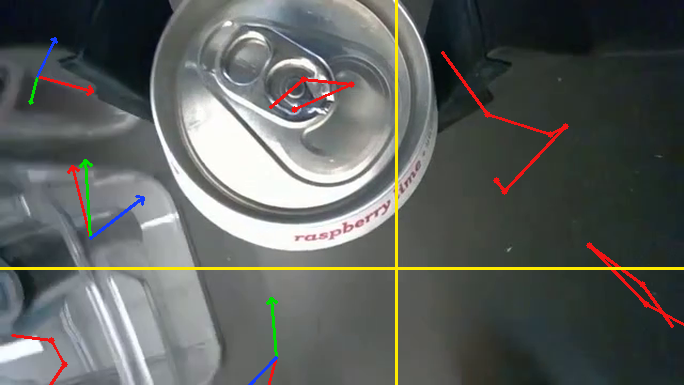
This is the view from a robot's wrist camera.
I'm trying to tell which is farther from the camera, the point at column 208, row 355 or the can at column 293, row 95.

The point at column 208, row 355, I'd say.

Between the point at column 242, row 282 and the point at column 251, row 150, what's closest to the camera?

The point at column 251, row 150, it seems.

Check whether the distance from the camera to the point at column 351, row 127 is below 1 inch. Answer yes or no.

no

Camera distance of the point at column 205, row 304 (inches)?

Somewhere near 8.4 inches.

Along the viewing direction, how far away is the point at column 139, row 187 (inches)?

Estimated at 8.0 inches.

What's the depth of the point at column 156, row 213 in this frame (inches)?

Roughly 8.1 inches.

